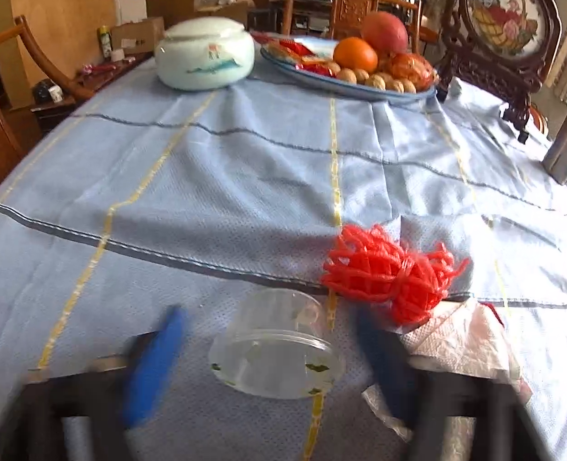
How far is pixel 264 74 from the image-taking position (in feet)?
1.215

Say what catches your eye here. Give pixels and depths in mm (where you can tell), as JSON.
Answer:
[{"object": "fruit plate", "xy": [355, 90], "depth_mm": 331}, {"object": "clear plastic cup", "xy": [278, 354]}, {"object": "blue tablecloth", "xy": [223, 199], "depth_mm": 197}, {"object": "lidded jar", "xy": [205, 55], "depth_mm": 273}]

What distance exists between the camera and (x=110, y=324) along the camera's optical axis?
0.130 meters

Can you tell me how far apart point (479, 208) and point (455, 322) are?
0.155 metres

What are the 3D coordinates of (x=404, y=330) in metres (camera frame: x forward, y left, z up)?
(0.143, -0.070, -0.056)

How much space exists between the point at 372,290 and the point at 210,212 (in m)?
0.115

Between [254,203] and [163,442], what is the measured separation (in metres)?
0.162

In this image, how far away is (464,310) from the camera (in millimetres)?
139

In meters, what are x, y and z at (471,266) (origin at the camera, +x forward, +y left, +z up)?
(0.172, -0.139, -0.025)

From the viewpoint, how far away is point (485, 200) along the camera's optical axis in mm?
240

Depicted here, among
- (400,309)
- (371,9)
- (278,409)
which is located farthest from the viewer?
(371,9)

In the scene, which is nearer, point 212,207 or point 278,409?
point 278,409

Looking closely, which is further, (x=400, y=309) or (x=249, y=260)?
(x=249, y=260)

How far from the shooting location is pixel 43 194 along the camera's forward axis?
180 millimetres

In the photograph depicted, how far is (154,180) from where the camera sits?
206 mm

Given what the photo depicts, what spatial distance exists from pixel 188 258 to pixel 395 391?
136 mm

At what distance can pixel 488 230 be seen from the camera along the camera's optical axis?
208 millimetres

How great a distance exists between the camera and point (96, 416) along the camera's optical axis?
0.156 feet
